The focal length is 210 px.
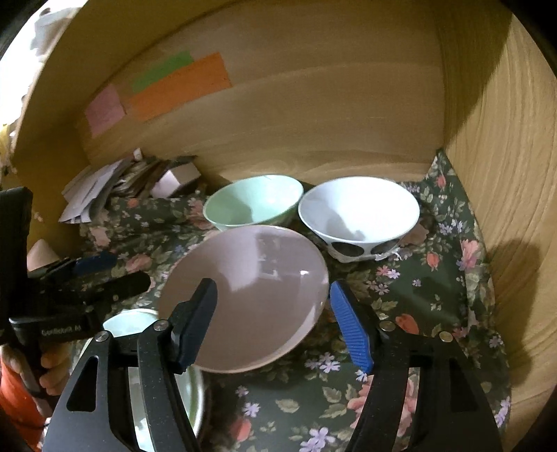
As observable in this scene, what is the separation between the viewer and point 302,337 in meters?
0.130

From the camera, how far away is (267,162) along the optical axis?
35.1 cm

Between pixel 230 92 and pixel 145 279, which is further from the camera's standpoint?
pixel 230 92

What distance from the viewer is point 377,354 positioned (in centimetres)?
6.1

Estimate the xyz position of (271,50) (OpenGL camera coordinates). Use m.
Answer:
(-0.001, 0.247, -0.218)

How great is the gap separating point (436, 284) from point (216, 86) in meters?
0.395

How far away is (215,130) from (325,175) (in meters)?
0.201

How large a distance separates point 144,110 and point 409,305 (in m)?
0.504

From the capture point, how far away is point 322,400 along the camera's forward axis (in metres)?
0.128

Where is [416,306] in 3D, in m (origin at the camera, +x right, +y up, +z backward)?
(0.144, -0.076, -0.170)

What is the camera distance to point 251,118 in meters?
0.301

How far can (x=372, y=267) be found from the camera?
220 mm

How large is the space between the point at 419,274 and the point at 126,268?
449 millimetres

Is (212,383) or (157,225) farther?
(157,225)

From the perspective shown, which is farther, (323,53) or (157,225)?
(157,225)

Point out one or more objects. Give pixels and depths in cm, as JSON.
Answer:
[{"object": "floral cloth", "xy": [418, 299], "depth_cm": 17.5}, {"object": "pink plate", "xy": [251, 289], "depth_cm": 23.3}]

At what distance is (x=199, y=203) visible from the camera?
1.126ft

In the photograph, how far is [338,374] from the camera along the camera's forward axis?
0.144 meters
